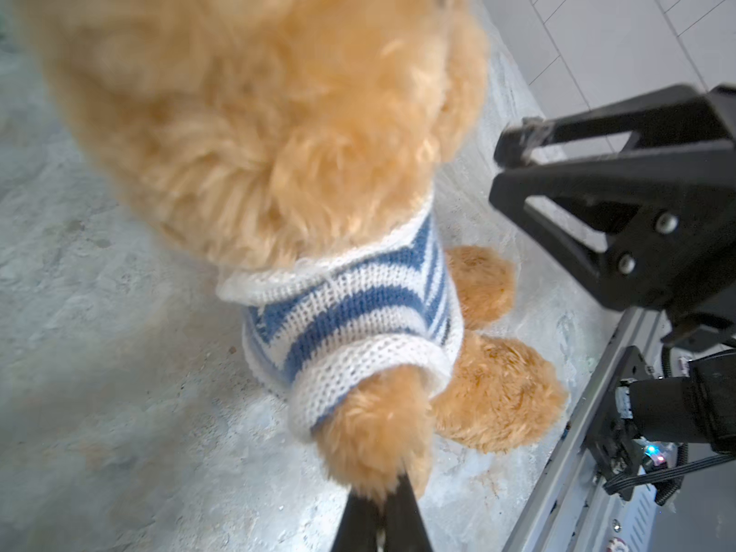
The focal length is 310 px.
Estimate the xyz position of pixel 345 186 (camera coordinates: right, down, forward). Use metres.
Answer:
(-0.005, -0.017, 0.065)

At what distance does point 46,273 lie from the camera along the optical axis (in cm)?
15.0

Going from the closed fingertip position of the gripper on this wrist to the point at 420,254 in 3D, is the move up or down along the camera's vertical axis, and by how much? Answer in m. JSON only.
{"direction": "up", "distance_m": 0.062}

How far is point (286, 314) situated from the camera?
0.085 metres

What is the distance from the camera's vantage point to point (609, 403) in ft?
1.093

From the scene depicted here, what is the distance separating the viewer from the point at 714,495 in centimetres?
39.9

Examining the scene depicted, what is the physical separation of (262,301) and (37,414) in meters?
0.129

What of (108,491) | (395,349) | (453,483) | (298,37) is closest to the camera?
(298,37)

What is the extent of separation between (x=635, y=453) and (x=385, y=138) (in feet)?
1.427

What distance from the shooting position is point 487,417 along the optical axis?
160 millimetres

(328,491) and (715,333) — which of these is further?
(328,491)

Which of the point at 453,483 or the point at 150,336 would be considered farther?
the point at 453,483

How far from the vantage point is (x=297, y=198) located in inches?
2.49

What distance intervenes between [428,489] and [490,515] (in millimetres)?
64

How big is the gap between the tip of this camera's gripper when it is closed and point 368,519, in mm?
27

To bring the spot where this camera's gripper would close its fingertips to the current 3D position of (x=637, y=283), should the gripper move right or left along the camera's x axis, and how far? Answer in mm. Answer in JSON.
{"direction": "right", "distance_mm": 110}

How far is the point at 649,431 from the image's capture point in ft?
1.040

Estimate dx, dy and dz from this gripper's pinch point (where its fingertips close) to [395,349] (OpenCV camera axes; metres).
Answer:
(0.004, -0.038, -0.013)

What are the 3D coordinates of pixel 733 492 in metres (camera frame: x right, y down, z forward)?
(0.560, 0.308, 0.431)

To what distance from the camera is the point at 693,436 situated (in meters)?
0.288

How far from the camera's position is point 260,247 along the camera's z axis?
0.069 meters

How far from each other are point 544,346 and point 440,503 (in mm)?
202

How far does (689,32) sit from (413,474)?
69.2cm

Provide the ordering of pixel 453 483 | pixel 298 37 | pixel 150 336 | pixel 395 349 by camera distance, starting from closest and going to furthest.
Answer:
pixel 298 37
pixel 395 349
pixel 150 336
pixel 453 483

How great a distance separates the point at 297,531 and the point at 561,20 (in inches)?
29.97

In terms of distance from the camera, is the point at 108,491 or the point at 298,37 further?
the point at 108,491

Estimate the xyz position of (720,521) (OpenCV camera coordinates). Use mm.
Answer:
(485, 314, 385)
